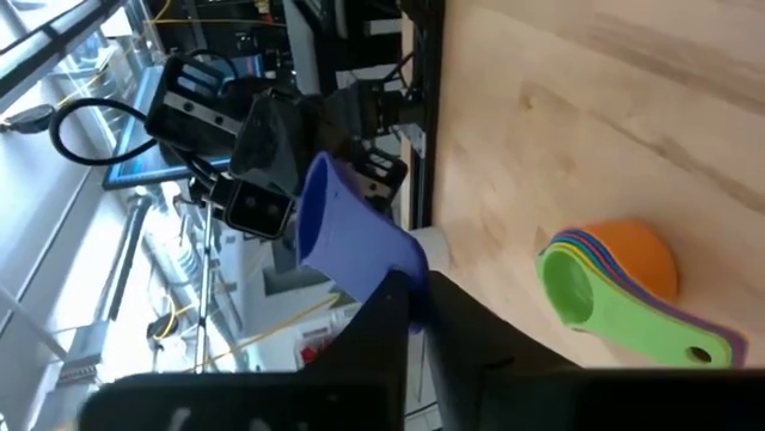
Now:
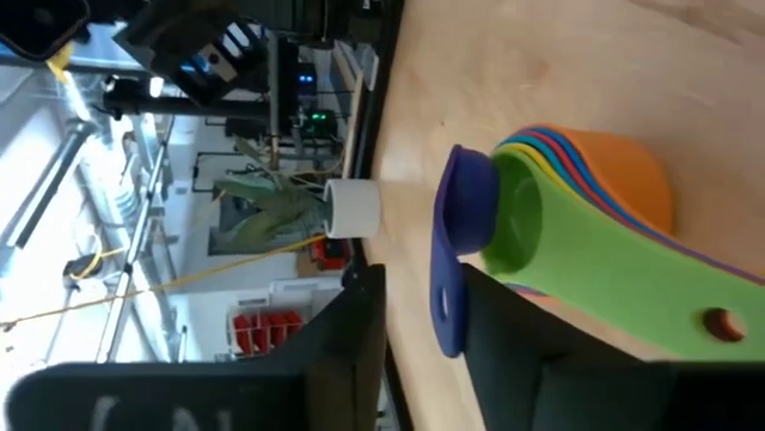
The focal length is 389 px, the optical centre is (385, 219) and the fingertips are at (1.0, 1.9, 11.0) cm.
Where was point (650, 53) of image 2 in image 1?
[643, 168]
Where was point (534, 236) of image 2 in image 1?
[591, 302]
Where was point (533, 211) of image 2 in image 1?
[586, 286]
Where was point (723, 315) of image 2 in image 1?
[705, 352]
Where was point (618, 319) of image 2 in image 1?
[650, 352]
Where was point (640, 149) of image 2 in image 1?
[647, 232]
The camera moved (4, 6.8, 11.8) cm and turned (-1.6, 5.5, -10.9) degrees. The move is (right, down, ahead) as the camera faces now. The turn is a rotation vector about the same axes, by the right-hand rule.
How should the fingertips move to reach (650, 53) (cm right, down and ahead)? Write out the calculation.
Same point in image 1: (643, 168)
Lens distortion: small
Corrected for the turn = (643, 168) rotated by (1.6, -5.5, 10.9) degrees = (599, 204)
Shift in y = 204 − 53 = 151 px
Pixels from centre = 204 − 219 = -15 px
Depth = (focal length × move down − pixels from centre × move ahead) / shift = (389 × 6.8 − (-15) × 11.8) / 151 = (2645.2 − (-177)) / 151 = 2822.2 / 151 = 18.7 cm
Right of the camera ≈ 12.9 cm
Down from the camera ≈ -8.1 cm
Offset = (right, down, depth) − fingertips = (12.9, -8.1, 18.7) − (1.0, 1.9, 11.0) = (11.9, -10.0, 7.7) cm
Between the fingers? no
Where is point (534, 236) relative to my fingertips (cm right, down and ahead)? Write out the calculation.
Same point in image 1: (591, 302)
Lens distortion: small
Corrected for the turn = (591, 302) rotated by (1.6, -5.5, 10.9) degrees = (527, 320)
Shift in y = 320 − 236 = 84 px
Pixels from centre = 320 − 219 = 101 px
Depth = (focal length × move down − pixels from centre × move ahead) / shift = (389 × 6.8 − 101 × 11.8) / 84 = (2645.2 − 1191.8) / 84 = 1453.4 / 84 = 17.3 cm
Right of the camera = (x − centre x) × depth / focal length = (534 − 385) × 17.3 / 389 = 6.6 cm
Down from the camera = (y − centre y) × depth / focal length = (236 − 219) × 17.3 / 389 = 0.8 cm
Offset = (right, down, depth) − fingertips = (6.6, 0.8, 17.3) − (1.0, 1.9, 11.0) = (5.6, -1.1, 6.3) cm
Between the fingers? no
